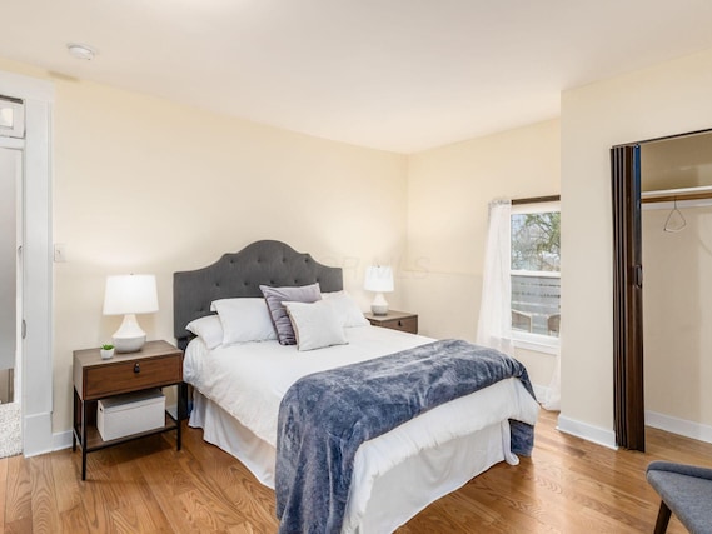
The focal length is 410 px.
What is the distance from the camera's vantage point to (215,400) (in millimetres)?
2570

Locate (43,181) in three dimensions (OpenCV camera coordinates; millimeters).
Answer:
(-2026, -551, 2612)

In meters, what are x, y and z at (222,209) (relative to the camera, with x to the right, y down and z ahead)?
(-1.13, -0.49, 3.42)

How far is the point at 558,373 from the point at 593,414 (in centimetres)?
58

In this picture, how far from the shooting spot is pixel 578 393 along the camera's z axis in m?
2.98

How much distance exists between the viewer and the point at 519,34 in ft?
7.27

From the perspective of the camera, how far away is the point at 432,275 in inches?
182

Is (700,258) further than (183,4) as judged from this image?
Yes

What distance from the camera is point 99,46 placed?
232 centimetres

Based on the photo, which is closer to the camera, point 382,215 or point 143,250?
point 143,250

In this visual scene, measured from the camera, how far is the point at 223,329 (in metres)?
2.90

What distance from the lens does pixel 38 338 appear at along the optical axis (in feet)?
8.63

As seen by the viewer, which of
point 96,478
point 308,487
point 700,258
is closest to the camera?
point 308,487

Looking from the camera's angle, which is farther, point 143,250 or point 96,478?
point 143,250

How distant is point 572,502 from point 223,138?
11.4 feet

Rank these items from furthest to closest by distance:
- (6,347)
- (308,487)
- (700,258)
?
1. (6,347)
2. (700,258)
3. (308,487)

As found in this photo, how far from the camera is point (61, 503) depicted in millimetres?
2111

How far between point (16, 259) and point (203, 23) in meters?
2.37

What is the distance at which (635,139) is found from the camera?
2690 millimetres

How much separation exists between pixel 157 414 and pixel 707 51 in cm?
403

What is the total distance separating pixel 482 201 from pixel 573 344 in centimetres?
168

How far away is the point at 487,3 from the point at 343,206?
2.54 m

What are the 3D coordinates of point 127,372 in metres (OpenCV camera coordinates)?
(-1.41, 0.65, 2.50)
